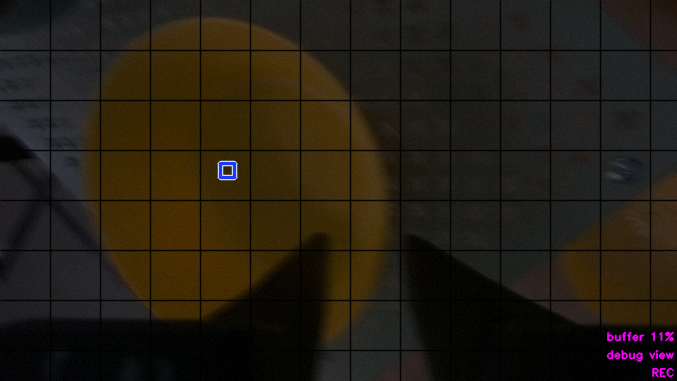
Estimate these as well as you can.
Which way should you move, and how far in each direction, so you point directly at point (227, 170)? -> Left: 6.1 cm and up: 1.3 cm.
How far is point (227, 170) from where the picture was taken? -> Around 15.3 cm.
